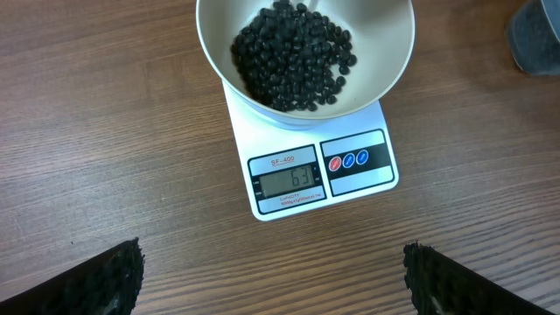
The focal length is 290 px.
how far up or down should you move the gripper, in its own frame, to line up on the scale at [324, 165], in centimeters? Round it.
Down 6cm.
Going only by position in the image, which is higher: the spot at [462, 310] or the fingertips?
The fingertips.
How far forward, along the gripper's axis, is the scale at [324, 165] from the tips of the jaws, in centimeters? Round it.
Approximately 18cm.
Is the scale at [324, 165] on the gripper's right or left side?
Right.
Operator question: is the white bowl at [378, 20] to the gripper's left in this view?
No.
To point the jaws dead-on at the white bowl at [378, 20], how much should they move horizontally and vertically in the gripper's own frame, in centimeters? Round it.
Right 9cm, up 7cm.
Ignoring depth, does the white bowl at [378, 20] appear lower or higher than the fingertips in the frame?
Higher.
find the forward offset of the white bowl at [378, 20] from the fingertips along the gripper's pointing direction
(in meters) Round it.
Approximately 0.21m.
